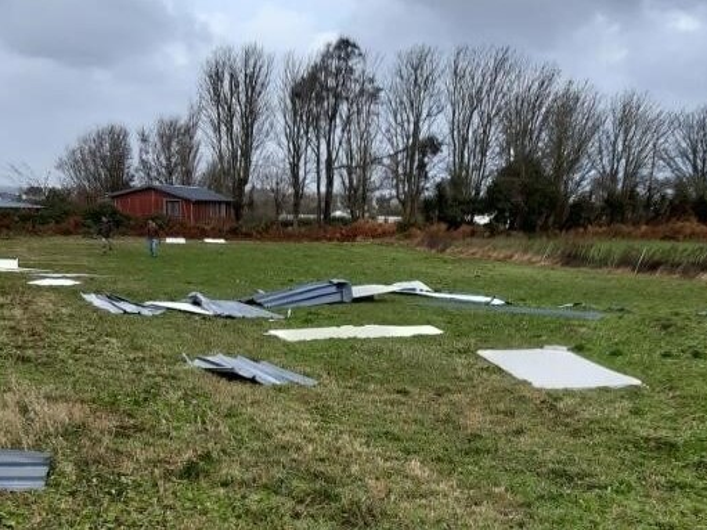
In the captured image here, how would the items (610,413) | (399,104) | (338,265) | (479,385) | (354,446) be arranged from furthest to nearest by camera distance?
(399,104) → (338,265) → (479,385) → (610,413) → (354,446)

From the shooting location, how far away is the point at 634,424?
5.27 m

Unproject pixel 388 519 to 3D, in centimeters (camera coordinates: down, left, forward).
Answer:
(122, -17, 341)

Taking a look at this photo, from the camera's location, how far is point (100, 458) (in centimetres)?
398

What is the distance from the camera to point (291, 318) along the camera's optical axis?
10574 mm

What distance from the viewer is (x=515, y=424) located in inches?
206

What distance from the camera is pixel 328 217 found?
157ft

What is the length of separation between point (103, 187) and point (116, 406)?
56927 millimetres

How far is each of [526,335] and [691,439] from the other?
462cm

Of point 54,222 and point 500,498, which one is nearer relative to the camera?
point 500,498

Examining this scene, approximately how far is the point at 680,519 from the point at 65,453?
329 centimetres

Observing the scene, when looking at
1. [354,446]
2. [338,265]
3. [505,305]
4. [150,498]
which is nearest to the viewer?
[150,498]

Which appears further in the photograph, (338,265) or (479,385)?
(338,265)

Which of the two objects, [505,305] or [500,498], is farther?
[505,305]

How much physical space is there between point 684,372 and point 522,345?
85.7 inches

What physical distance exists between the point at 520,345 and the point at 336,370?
2.82 meters

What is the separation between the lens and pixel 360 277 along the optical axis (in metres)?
17.8

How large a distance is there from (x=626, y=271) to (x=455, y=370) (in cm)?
1467

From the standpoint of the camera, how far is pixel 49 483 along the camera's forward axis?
359 centimetres

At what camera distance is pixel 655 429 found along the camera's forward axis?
514 cm

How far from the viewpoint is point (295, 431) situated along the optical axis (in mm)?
4752

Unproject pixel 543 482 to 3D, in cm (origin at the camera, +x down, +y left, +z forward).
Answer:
(124, -108, 402)

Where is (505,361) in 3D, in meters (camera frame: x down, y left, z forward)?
(1.04, -1.64, 7.57)
